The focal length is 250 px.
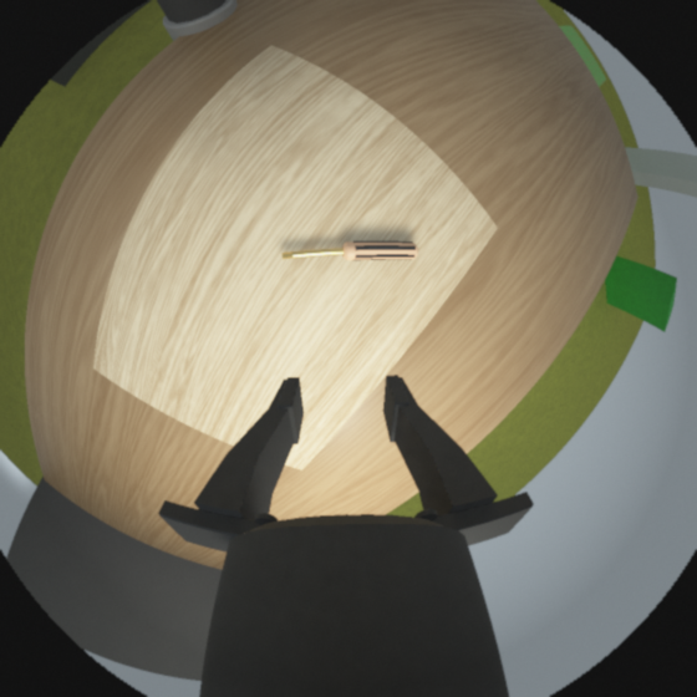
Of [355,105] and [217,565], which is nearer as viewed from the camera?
[355,105]

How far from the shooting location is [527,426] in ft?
6.288

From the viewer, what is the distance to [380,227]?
0.761 feet

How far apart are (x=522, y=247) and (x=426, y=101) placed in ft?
0.761

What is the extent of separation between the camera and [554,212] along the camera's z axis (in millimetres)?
260

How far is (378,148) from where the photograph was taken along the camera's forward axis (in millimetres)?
194

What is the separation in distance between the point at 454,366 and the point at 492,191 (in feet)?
0.808

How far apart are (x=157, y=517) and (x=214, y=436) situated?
38.2 centimetres

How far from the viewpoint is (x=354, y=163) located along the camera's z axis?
7.79 inches

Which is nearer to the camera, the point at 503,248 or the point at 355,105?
the point at 355,105

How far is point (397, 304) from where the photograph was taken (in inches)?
10.75

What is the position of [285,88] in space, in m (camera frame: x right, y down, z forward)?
(-0.062, -0.256, 0.145)

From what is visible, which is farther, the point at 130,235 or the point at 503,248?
the point at 503,248

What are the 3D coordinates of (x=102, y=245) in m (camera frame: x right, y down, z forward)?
(-0.272, -0.114, 0.163)

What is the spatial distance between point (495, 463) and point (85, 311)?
2.906 metres

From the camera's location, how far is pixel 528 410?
70.32 inches

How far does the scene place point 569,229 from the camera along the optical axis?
27.9 cm
